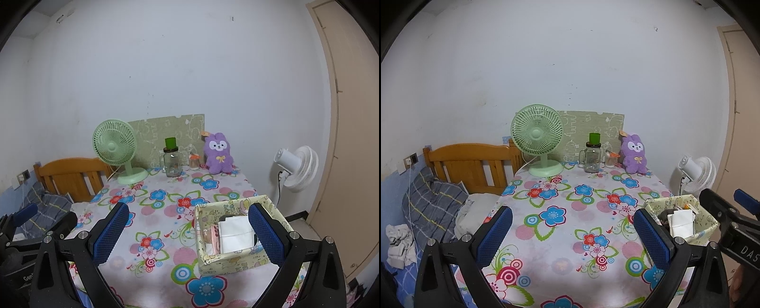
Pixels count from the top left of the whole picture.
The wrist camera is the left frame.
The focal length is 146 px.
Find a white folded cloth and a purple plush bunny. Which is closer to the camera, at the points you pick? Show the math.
White folded cloth: pixel (236, 234), depth ≈ 25.4 cm
Purple plush bunny: pixel (218, 154), depth ≈ 69.8 cm
Compare the depths: 25.4 < 69.8
Closer to the camera: white folded cloth
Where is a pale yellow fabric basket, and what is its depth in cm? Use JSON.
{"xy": [228, 259], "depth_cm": 20.2}
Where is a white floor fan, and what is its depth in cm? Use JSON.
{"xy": [297, 168], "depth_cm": 65.2}
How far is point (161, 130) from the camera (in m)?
0.78
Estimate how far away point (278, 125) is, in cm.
76.9
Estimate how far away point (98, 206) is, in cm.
50.7
